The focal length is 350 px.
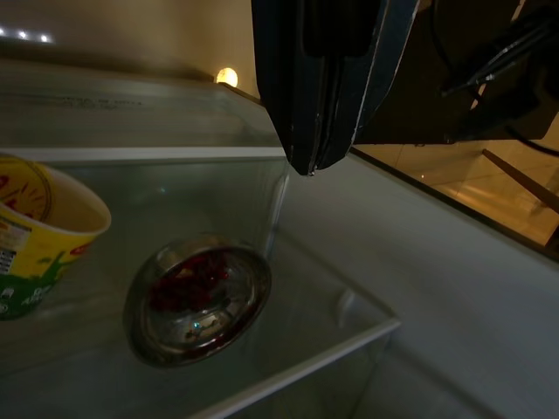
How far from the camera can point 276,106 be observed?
0.288ft

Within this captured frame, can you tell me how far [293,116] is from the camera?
8.4 centimetres

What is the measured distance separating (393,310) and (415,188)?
141mm

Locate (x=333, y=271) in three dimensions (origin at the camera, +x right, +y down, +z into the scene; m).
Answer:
(0.065, 0.081, 0.432)

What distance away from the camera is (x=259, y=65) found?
0.270 ft

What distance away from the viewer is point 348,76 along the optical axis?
0.071m

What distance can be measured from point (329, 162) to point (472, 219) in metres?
0.269

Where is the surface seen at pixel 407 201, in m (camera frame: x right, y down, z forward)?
(0.125, -0.004, 0.347)

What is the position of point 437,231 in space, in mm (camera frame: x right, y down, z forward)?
(149, 25, 334)

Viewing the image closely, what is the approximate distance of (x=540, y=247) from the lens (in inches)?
11.47

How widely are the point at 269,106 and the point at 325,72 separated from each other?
23 mm

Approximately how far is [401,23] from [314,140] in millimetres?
32

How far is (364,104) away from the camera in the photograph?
80 millimetres

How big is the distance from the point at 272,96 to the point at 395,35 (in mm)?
31

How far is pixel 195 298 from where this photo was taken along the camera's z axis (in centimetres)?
34.9

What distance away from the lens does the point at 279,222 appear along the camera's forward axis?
19.93 inches

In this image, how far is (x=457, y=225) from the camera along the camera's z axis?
31.9cm
